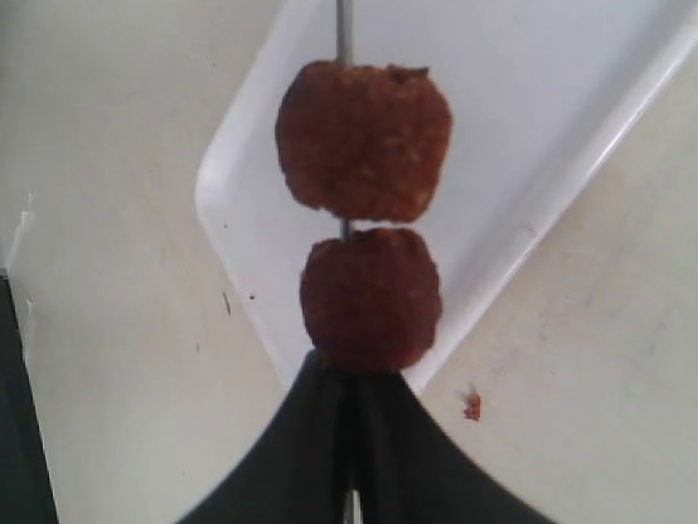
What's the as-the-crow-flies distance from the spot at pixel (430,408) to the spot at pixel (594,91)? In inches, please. ~4.6 inches.
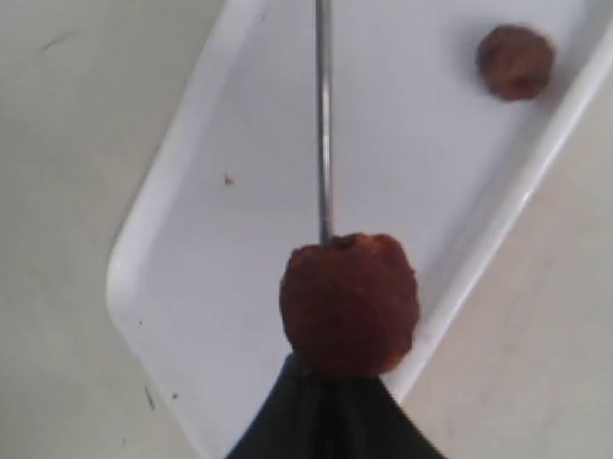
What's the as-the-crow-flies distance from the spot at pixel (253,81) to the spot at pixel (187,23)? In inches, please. ~3.1 inches.
